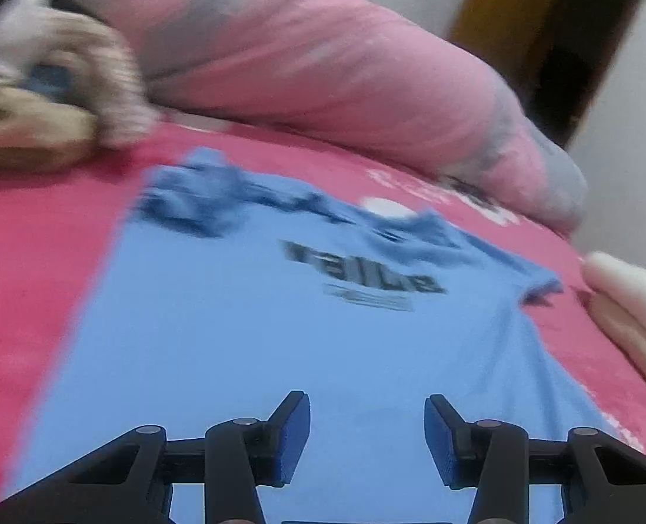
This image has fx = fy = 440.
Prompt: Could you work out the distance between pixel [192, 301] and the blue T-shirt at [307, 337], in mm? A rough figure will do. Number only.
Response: 88

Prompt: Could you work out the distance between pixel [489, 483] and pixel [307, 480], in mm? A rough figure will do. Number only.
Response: 160

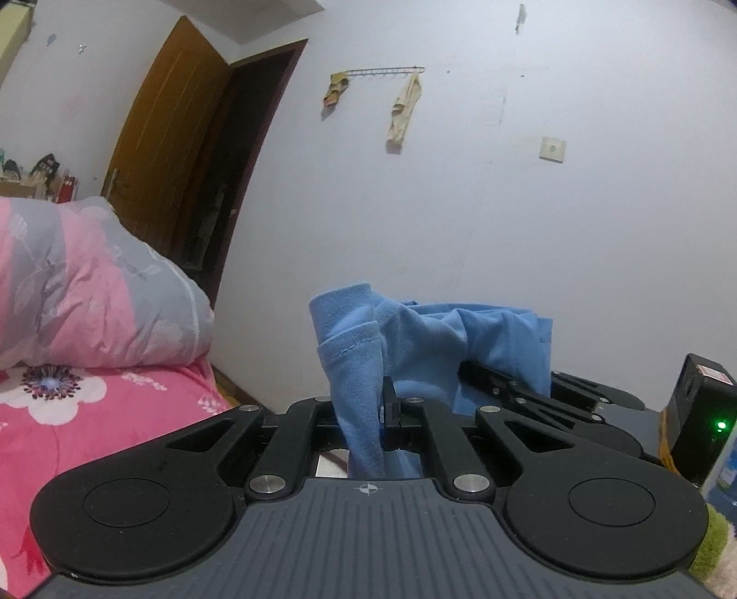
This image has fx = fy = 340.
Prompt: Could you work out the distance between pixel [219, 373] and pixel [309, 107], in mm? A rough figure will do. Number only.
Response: 1414

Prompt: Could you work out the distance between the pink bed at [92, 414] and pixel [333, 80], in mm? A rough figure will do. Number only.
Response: 1530

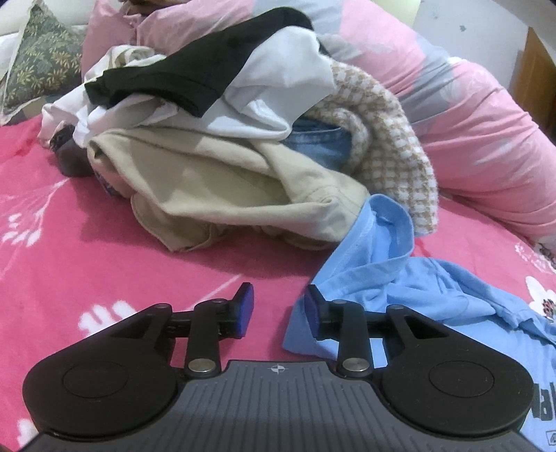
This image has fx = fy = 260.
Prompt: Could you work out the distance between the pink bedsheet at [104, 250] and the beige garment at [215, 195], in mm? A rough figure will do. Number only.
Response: 95

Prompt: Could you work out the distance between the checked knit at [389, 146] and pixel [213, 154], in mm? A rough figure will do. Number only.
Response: 151

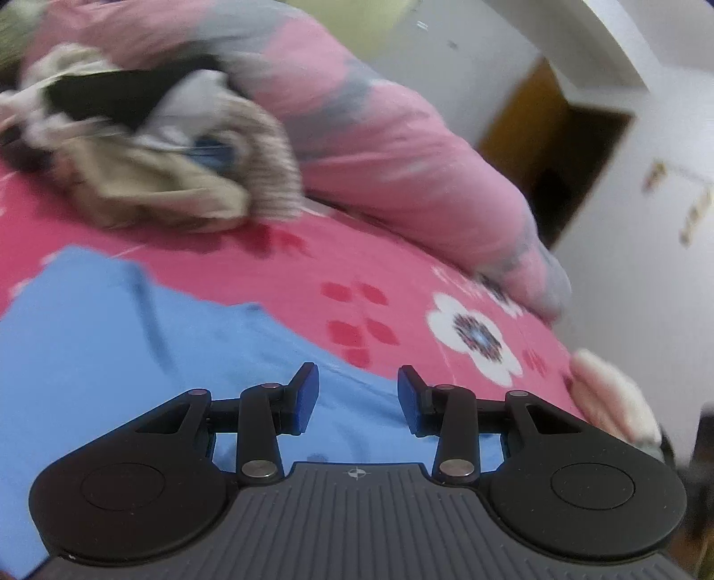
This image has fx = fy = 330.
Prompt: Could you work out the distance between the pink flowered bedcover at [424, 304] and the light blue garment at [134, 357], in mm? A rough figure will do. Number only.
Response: 470

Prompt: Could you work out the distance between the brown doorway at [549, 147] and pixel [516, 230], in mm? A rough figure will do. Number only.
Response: 2272

